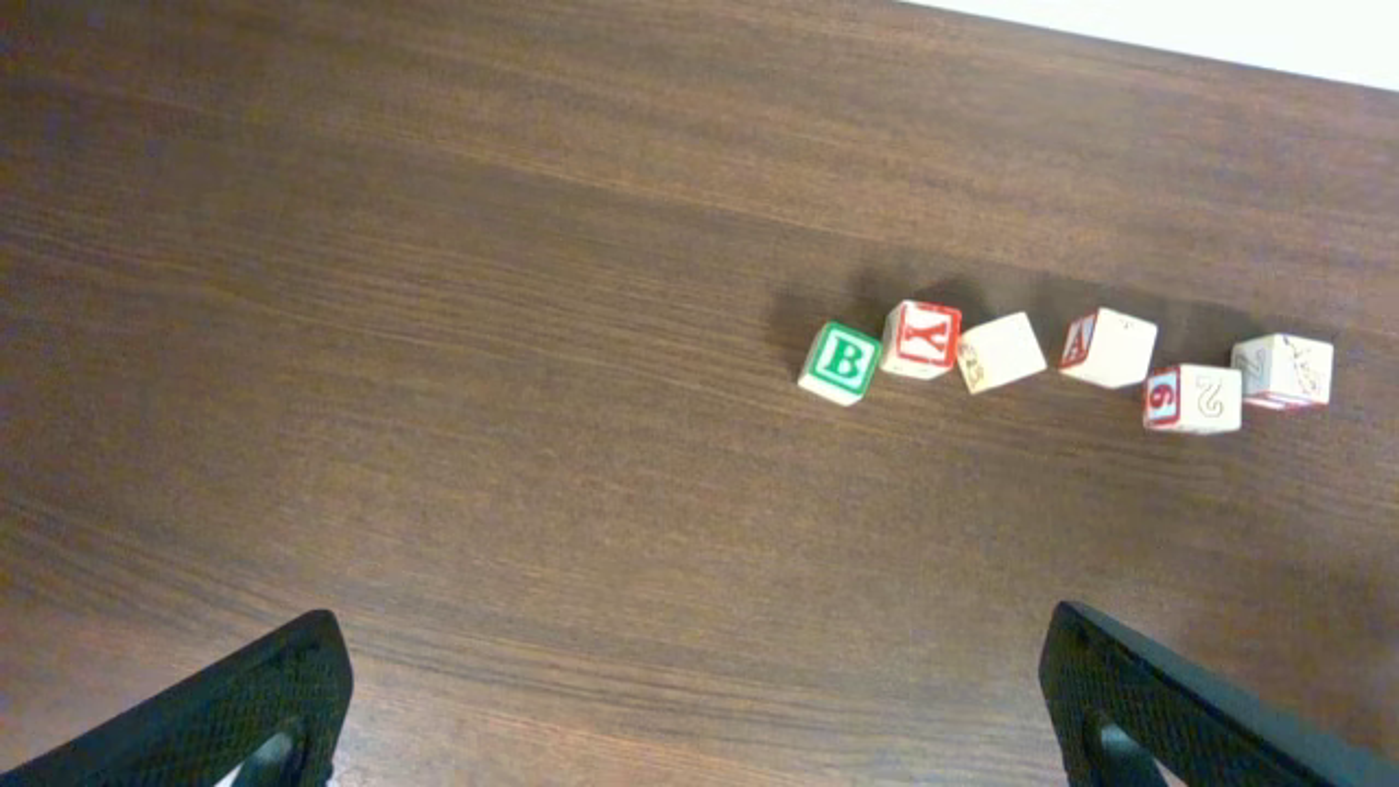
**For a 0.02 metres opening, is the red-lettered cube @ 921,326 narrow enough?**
No

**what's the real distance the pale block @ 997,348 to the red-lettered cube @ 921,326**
0.040 metres

